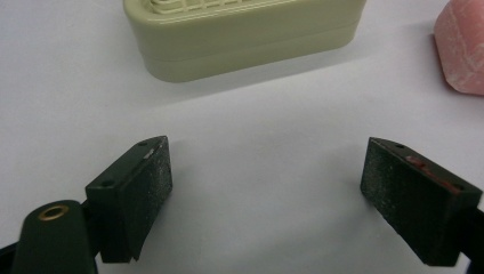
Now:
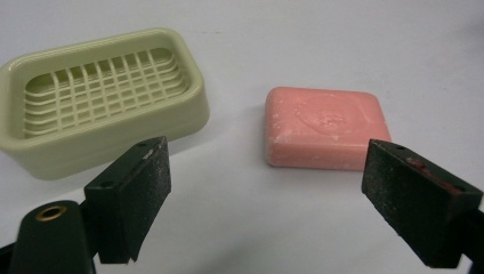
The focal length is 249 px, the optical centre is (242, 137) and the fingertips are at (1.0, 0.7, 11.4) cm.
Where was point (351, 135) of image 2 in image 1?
out of view
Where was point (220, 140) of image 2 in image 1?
[376, 59]
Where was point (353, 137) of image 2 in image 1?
out of view
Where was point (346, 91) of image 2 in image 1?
out of view
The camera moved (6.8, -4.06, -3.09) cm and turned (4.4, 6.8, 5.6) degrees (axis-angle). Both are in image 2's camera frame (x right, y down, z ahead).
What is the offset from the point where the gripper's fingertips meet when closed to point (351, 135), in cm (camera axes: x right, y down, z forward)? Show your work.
In image 1: out of view, so can't triangulate
Depth: about 14.9 cm
Right of the camera = (x - centre x) * depth / focal length = (351 - 242) * 14.9 / 249 = 6.5 cm
Down from the camera = (y - centre y) * depth / focal length = (135 - 137) * 14.9 / 249 = -0.1 cm
From the fingertips = (right, down, depth) - fingertips = (6.5, -0.1, 14.9) - (1.0, 0.7, 11.4) = (5.5, -0.8, 3.5) cm
Would the fingertips close on that exact spot? no
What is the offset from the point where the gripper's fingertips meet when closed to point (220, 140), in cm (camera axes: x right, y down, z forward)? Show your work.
In image 1: (376, 59)
Lens distortion: small
With the camera's turn undone = (376, 59) rotated by (-4.4, -6.8, -5.6) degrees = (331, 73)
Disparity in x = 331 - 220 = 111 px
Pixels from centre = 331 - 242 = 89 px
Depth = (focal length * move right - pixels from centre * move ahead) / disparity = (249 * 6.8 - 89 * (-3.09)) / 111 = (1693.2 - (-275.01)) / 111 = 1968.21 / 111 = 17.7 cm
Right of the camera = (x - centre x) * depth / focal length = (220 - 242) * 17.7 / 249 = -1.6 cm
Down from the camera = (y - centre y) * depth / focal length = (140 - 137) * 17.7 / 249 = 0.2 cm
From the fingertips = (right, down, depth) - fingertips = (-1.6, 0.2, 17.7) - (1.0, 0.7, 11.4) = (-2.6, -0.5, 6.3) cm
Would the fingertips close on that exact spot? no
